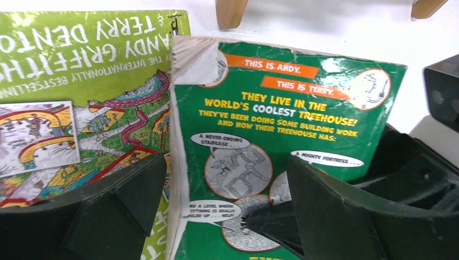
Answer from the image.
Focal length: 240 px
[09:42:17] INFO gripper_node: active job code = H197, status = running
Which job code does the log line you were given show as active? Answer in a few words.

Job code H197

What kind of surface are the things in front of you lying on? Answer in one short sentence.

They are lying on a plain white surface.

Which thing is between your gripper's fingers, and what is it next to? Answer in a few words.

A dark green book, next to a lime one

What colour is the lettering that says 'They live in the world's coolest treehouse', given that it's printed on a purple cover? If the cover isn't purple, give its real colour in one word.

Green

Along the approach direction, how far is the lime book at (81, 81) past the fingertips? I need it in centimetres.

2.6

Tell me the sideways offset of the lime book at (81, 81) relative to the end effector. I need it in centimetres. Use signs: + is right.

-8.3

